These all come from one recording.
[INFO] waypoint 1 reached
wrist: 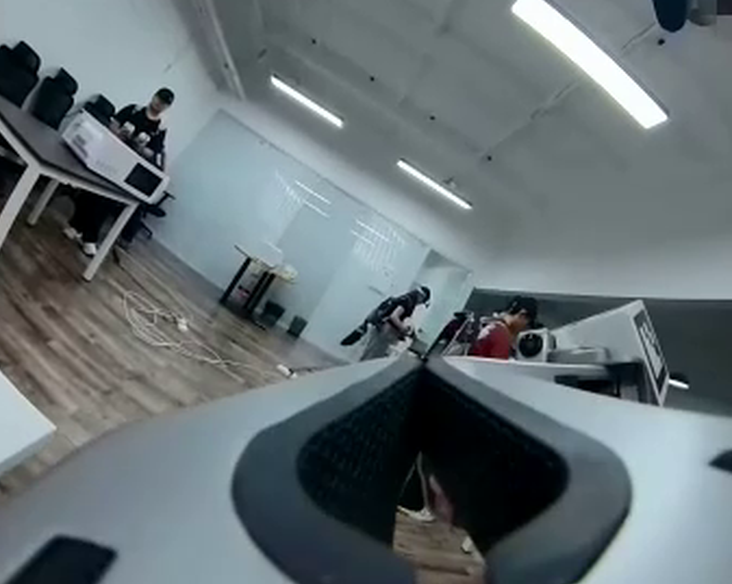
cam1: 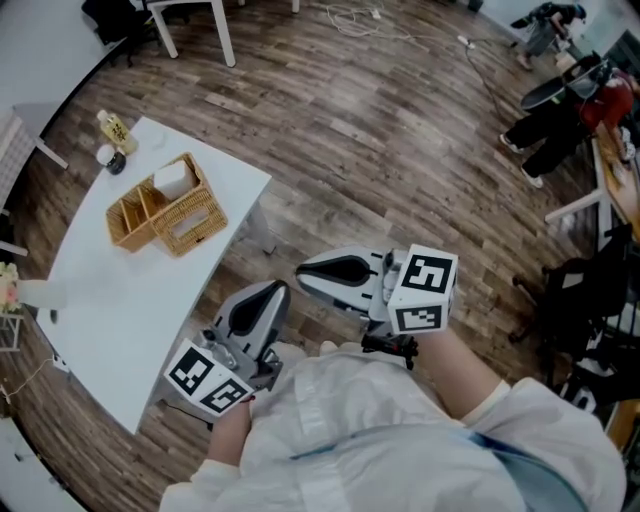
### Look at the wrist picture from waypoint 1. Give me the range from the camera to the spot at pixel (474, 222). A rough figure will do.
5.4m

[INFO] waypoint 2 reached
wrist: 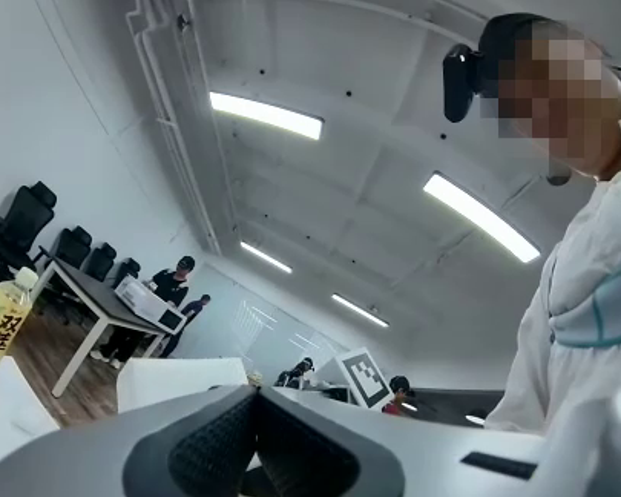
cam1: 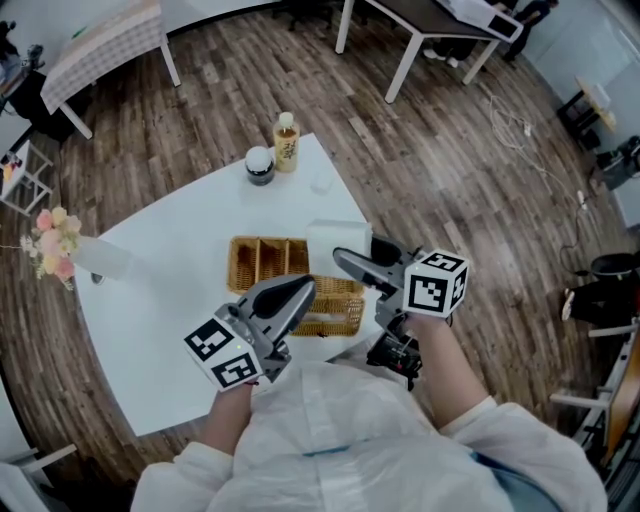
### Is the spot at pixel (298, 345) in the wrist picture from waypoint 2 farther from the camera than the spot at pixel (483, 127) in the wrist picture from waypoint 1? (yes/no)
Yes

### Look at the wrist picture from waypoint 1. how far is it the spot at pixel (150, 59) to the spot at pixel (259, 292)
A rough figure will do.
3.2m

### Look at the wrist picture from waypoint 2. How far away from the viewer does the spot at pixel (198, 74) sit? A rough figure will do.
2.3m

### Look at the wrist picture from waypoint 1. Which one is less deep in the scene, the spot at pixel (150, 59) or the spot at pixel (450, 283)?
The spot at pixel (150, 59)

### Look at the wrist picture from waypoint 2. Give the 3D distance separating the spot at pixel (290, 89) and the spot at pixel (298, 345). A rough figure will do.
4.6m

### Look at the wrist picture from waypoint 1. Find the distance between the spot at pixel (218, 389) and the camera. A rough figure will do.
2.2m

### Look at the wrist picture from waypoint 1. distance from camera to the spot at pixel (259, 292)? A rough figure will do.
4.4m

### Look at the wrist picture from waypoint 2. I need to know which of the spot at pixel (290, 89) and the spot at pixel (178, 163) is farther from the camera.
The spot at pixel (178, 163)

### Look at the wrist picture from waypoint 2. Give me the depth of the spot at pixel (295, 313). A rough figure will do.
5.1m

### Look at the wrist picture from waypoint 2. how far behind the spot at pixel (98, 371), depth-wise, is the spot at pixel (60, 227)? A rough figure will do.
0.4m

